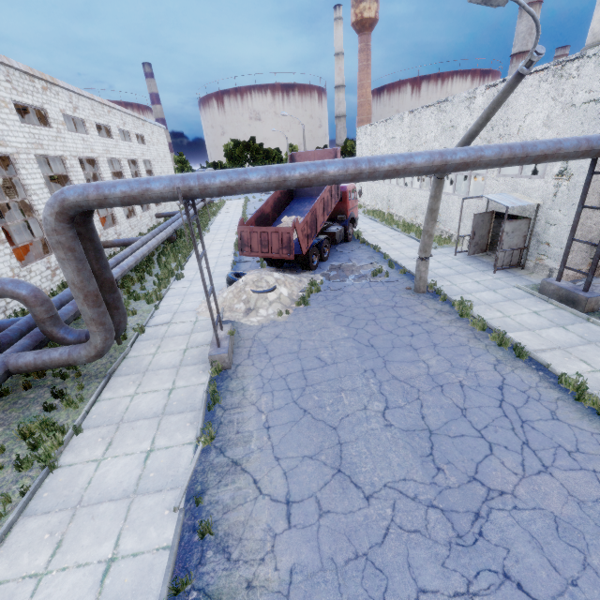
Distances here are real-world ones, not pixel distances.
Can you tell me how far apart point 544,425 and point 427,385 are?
234 cm

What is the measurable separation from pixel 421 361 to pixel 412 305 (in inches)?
141

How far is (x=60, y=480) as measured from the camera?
6.09 m

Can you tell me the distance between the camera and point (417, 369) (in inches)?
323

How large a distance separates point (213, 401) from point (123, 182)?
5.57m

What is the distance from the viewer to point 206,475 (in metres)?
5.91

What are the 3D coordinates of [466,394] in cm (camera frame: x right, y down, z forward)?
(403, 228, 727)

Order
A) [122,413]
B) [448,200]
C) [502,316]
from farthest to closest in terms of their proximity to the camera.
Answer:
[448,200] → [502,316] → [122,413]

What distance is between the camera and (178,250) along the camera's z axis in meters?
21.5

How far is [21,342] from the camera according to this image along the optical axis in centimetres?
885

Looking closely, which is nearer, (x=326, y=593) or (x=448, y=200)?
(x=326, y=593)

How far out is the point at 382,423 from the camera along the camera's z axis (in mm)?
6699

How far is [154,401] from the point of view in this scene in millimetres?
7953

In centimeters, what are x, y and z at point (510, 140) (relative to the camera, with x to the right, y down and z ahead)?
(958, -728, 1366)

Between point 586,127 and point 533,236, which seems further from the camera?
point 533,236

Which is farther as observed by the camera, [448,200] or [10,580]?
[448,200]

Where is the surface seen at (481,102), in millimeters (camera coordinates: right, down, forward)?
(9084, -9883, 15023)

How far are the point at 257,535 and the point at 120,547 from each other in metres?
2.25

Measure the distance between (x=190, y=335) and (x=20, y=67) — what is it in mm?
18033

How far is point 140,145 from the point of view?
3256 cm

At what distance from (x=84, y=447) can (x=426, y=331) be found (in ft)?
32.2

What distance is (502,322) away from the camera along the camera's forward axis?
996cm

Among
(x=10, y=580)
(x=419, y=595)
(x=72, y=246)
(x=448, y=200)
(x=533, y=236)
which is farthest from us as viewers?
(x=448, y=200)
